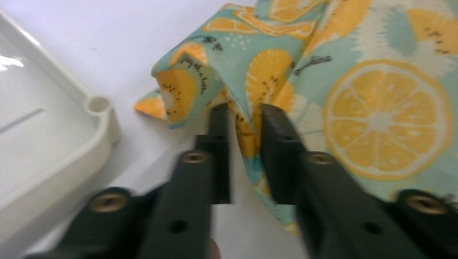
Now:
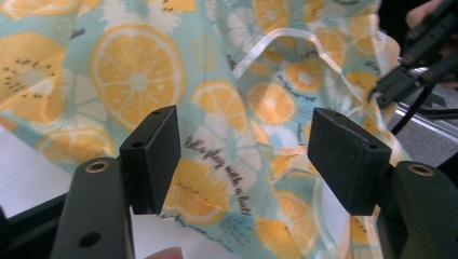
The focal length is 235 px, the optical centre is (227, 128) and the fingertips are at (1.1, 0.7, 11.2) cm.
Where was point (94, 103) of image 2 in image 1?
[314, 135]
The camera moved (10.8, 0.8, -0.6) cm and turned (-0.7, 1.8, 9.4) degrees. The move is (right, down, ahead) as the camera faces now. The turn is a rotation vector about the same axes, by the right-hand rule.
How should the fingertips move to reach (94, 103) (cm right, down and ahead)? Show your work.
Match in image 1: (314, 135)
Lens distortion: small
Corrected for the turn = (314, 135) rotated by (0.7, -1.8, -9.4) degrees = (305, 119)
Parallax in x = 305 - 94 = 211 px
Pixels from centre = 305 - 227 = 78 px
Depth = (focal length · move right - pixels from centre · move ahead) / parallax = (235 · 10.8 - 78 · (-0.6)) / 211 = (2538 - (-46.8)) / 211 = 2584.8 / 211 = 12.3 cm
Right of the camera ≈ -7.1 cm
Down from the camera ≈ -1.4 cm
From the fingertips = (right, down, depth) - fingertips = (-7.1, -1.4, 12.3) - (1.1, 0.7, 11.2) = (-8.2, -2.1, 1.1) cm
Between the fingers? no
